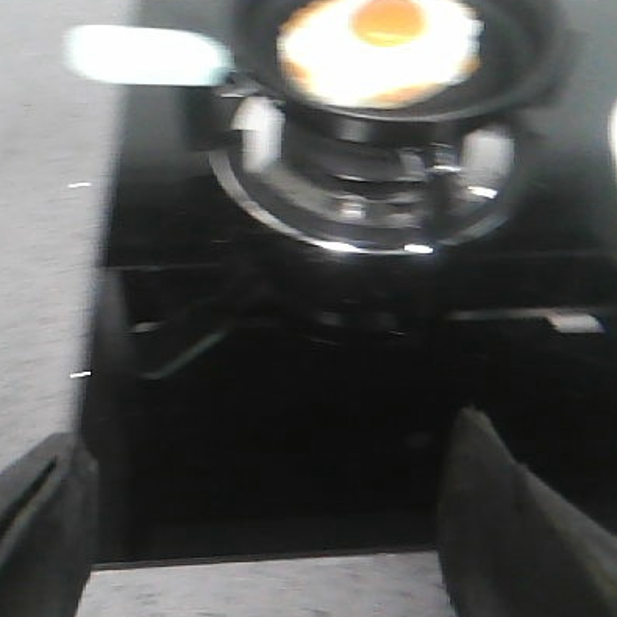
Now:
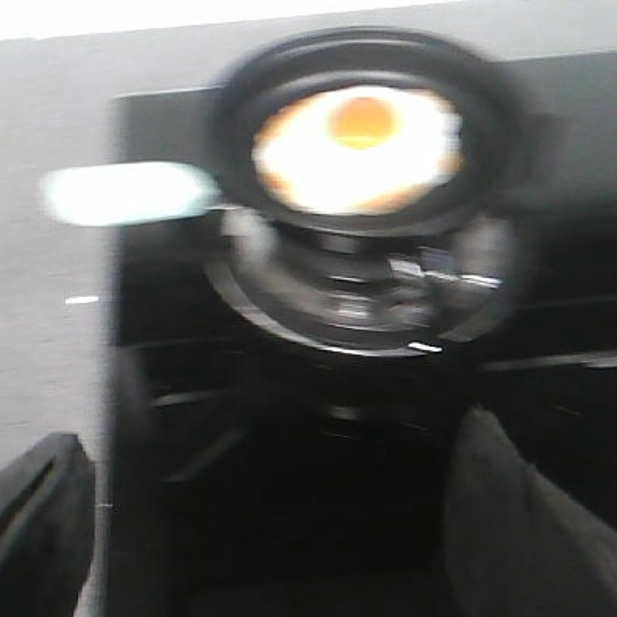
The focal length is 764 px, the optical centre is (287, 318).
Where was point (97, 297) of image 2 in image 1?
[93, 183]
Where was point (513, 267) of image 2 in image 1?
[510, 182]
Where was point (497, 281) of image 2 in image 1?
[494, 192]
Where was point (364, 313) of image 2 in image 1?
[364, 213]
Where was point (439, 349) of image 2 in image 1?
[432, 249]
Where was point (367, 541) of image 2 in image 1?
[348, 422]
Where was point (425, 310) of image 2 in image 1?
[423, 212]
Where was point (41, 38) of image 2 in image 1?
out of view
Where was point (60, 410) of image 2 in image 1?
[47, 286]
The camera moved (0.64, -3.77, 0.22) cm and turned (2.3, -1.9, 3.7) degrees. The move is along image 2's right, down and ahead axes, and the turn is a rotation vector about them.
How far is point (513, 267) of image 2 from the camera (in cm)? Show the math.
In image 1: (510, 182)
Lens distortion: small
Without the rotation = (510, 182) rotated by (-2.3, 1.9, -3.7) degrees = (528, 197)
Disparity in y = 197 - 267 = -70 px
Pixels from centre = 197 - 318 = -121 px
Depth = (focal length * move down - pixels from centre * move ahead) / disparity = (764 * (-3.77) - (-121) * 0.22) / (-70) = (-2880.28 - (-26.62)) / (-70) = -2853.66 / (-70) = 40.8 cm
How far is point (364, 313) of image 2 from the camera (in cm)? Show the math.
In image 1: (364, 213)
Lens distortion: small
Without the rotation = (364, 213) rotated by (-2.3, 1.9, -3.7) degrees = (383, 238)
Disparity in y = 238 - 313 = -75 px
Pixels from centre = 238 - 318 = -80 px
Depth = (focal length * move down - pixels from centre * move ahead) / disparity = (764 * (-3.77) - (-80) * 0.22) / (-75) = (-2880.28 - (-17.6)) / (-75) = -2862.68 / (-75) = 38.2 cm
